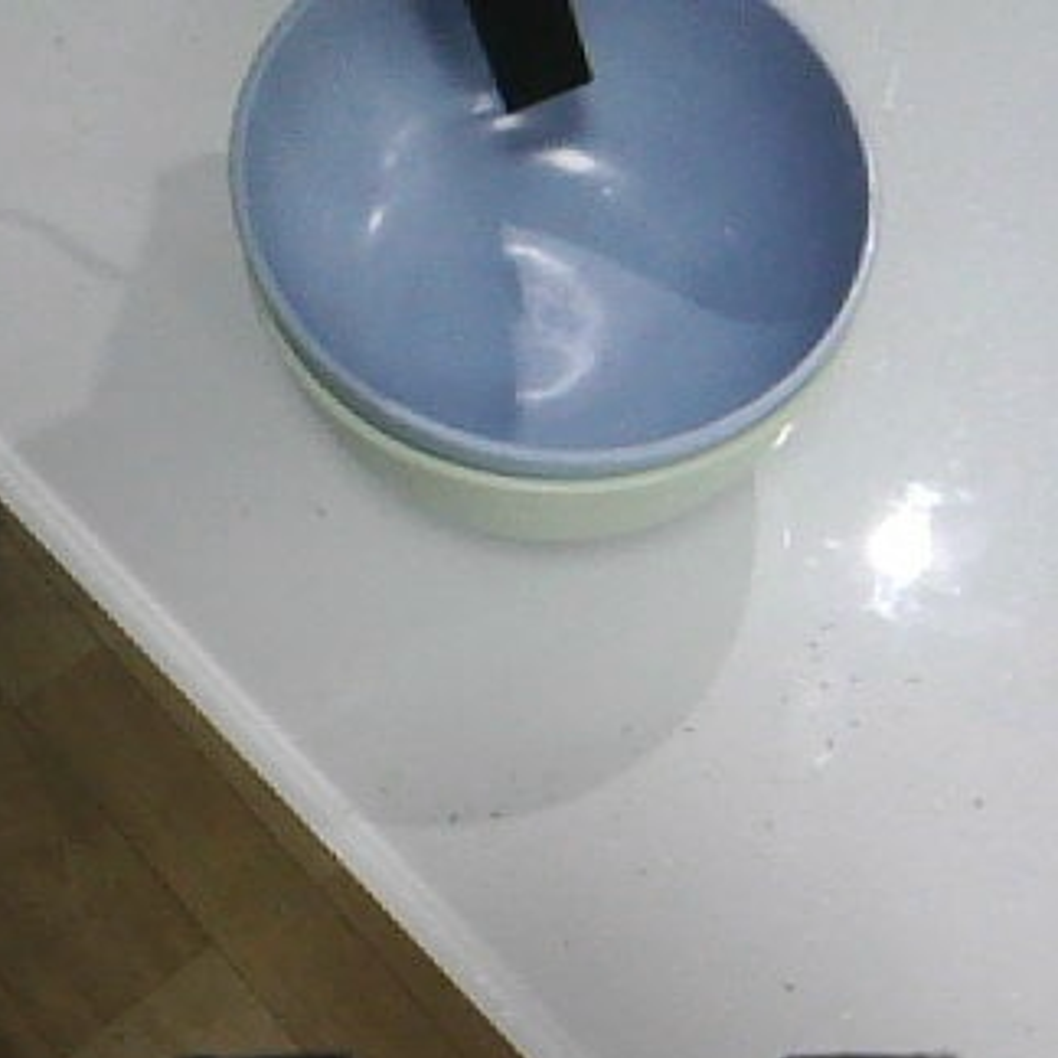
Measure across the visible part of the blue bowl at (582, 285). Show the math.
True span ≈ 13.1 cm
Opposite edges: (243, 240), (870, 240)
Span in pixels = 870 - 243 = 627 px
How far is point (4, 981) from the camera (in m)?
1.134
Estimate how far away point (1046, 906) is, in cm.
35.1
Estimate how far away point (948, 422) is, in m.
0.403
